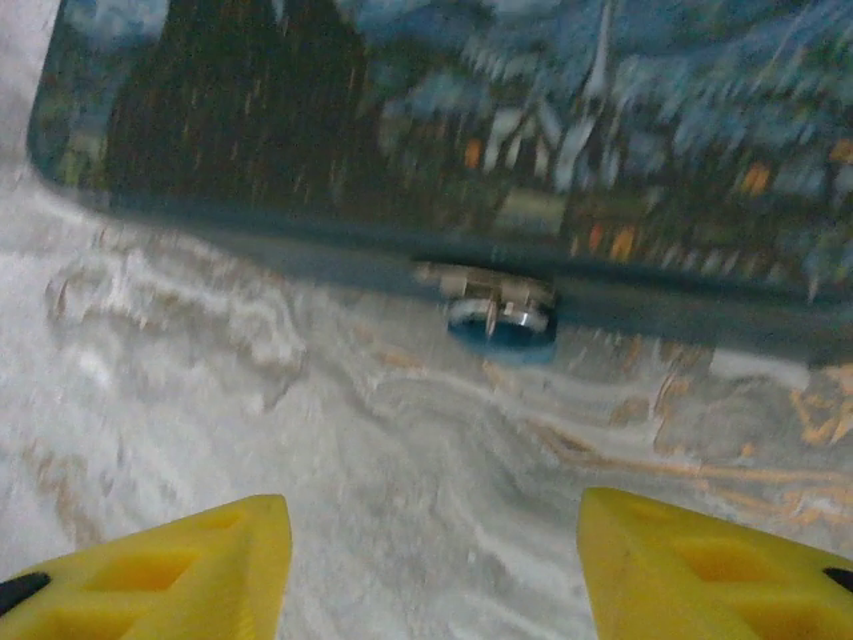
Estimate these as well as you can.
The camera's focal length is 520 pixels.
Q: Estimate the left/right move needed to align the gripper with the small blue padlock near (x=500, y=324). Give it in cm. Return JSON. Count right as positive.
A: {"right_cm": 1.5}
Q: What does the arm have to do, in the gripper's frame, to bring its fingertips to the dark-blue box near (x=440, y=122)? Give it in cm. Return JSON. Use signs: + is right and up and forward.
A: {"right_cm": 0.1, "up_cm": 6.6, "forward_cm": 1.1}
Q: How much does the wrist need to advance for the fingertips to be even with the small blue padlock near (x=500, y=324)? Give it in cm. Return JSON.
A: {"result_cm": 3.2}
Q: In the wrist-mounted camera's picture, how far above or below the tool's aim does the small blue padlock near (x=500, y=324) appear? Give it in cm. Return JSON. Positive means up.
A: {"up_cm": 2.3}
